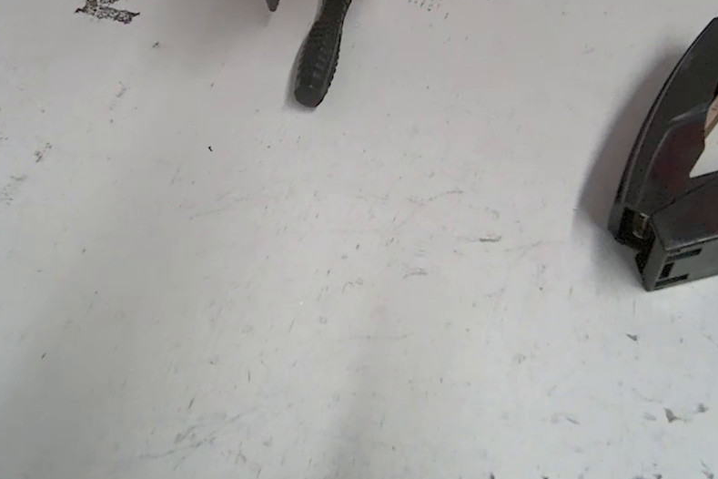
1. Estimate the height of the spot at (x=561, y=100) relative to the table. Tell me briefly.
The spot at (x=561, y=100) is 0mm above the table.
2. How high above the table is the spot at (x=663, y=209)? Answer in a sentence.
Relative to the table, the height of the spot at (x=663, y=209) is 27mm.
